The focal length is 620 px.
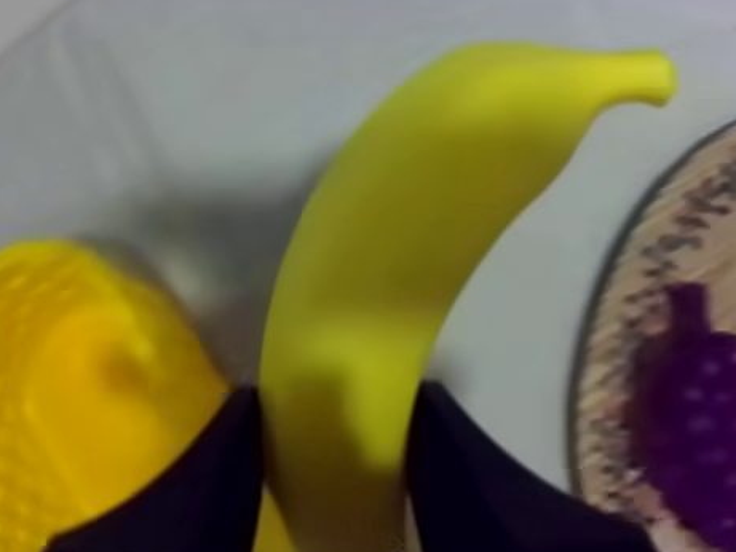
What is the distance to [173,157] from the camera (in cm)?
33.3

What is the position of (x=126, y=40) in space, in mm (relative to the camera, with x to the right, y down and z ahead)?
(-146, -146, 340)

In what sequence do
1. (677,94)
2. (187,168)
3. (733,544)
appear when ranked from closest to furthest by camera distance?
(733,544), (677,94), (187,168)

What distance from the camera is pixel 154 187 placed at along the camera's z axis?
334mm

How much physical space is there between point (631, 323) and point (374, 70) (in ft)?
0.61

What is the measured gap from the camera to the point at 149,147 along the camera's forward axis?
1.101 ft

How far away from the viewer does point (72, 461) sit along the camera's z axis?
1.058ft

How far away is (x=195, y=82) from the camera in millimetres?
333

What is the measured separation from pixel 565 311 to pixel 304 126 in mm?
166

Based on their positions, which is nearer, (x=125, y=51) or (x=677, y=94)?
(x=677, y=94)

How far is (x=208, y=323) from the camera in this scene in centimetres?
32.6

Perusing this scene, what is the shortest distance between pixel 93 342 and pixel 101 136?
0.12 m

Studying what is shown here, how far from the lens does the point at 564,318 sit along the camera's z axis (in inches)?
11.71

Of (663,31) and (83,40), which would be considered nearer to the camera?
(663,31)

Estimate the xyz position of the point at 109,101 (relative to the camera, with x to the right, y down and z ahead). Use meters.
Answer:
(-0.155, -0.107, 0.340)

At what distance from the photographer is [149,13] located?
0.34 m

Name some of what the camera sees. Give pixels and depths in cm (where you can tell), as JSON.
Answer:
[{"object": "yellow basket", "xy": [32, 401], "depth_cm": 32.4}, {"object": "banana", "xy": [431, 256]}]

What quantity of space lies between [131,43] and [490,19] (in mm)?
213
